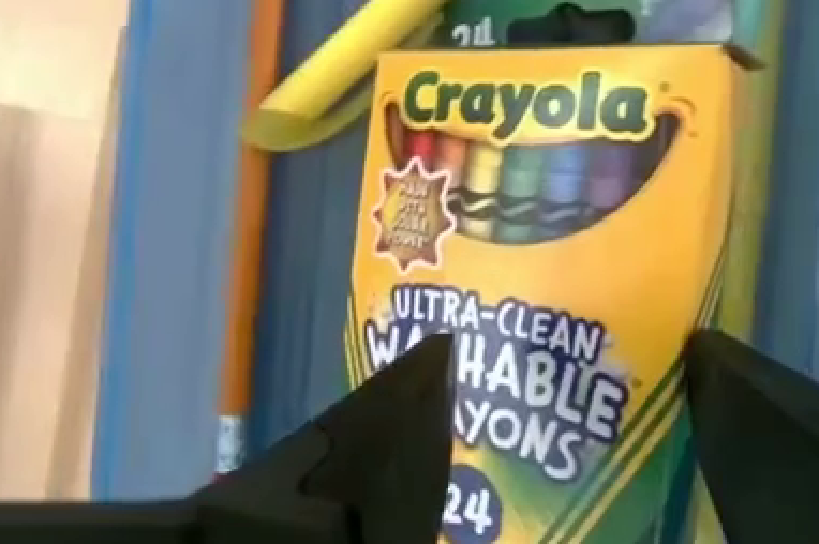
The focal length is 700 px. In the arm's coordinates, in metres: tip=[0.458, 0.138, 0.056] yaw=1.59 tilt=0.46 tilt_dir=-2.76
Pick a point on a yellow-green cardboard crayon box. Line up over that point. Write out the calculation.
Yellow-green cardboard crayon box: at (545, 217)
Where the gripper would land: (574, 359)
Offset right in the picture: about -0.005 m
Offset up in the picture: about 0.022 m
Picture right, in the arm's axes = (cos(yaw), sin(yaw)) = (cos(1.59), sin(1.59)) = (-0.019, 1.000)
Picture up, in the arm's axes = (-sin(yaw), cos(yaw)) = (-1.000, -0.019)
Move = offset right * picture right + offset up * picture up = -0.005 * (-0.019, 1.000) + 0.022 * (-1.000, -0.019) = (-0.022, -0.005) m
New position = tip + move = (0.458, 0.138) + (-0.022, -0.005) = (0.436, 0.133) m
Distance to move = sqrt((-0.022)^2 + (-0.005)^2) = 0.023 m
Lined up before moving (within 0.02 m)? 0.023 >= 0.02, so no
